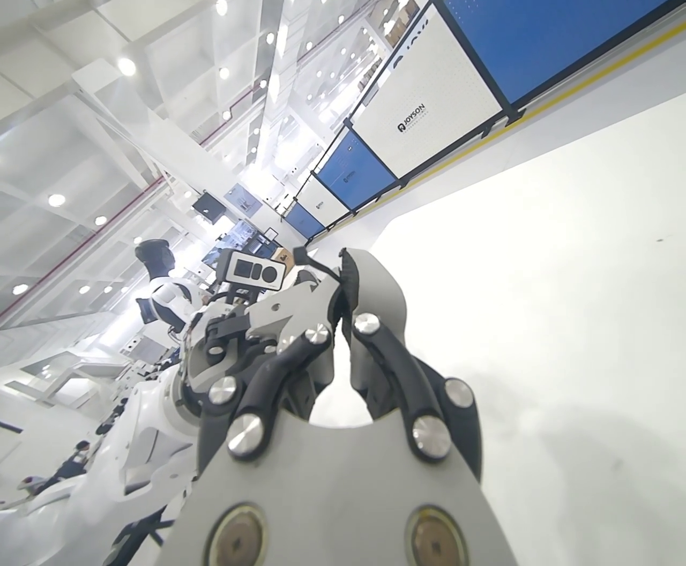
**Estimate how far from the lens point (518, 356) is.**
around 225 millimetres

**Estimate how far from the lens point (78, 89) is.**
around 2749 millimetres

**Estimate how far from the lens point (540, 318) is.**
around 231 millimetres

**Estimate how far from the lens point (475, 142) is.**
around 2472 millimetres

